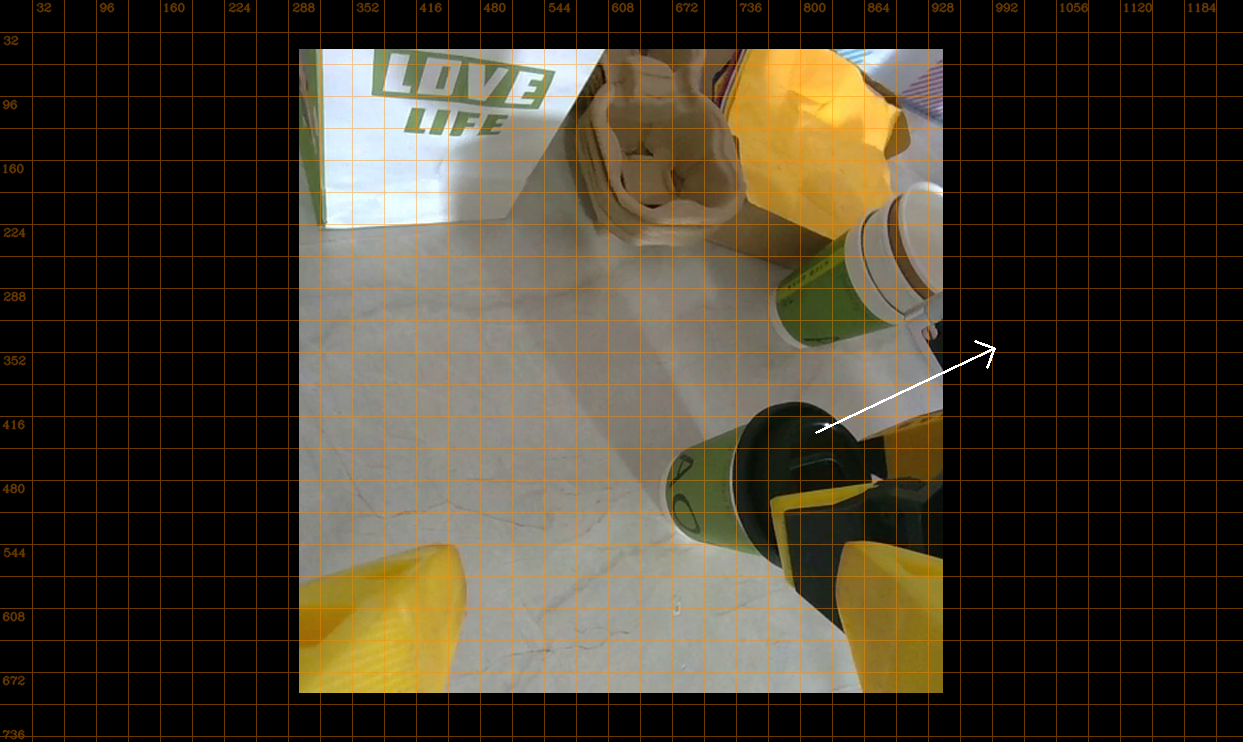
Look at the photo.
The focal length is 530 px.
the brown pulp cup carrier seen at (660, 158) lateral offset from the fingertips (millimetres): right: 11
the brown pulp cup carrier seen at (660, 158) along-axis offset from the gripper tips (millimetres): 354
